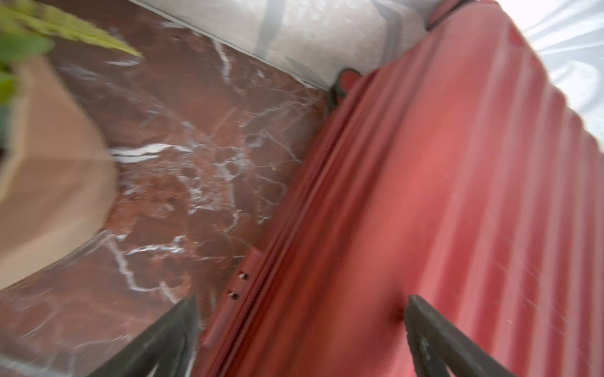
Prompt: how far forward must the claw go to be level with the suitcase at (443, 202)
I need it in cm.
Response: The suitcase at (443, 202) is 4.5 centimetres ahead.

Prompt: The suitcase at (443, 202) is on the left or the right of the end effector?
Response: Going by the photo, right.

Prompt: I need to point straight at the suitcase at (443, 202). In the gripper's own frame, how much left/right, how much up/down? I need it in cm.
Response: It's 8.4 centimetres to the right and 2.5 centimetres up in the gripper's frame.

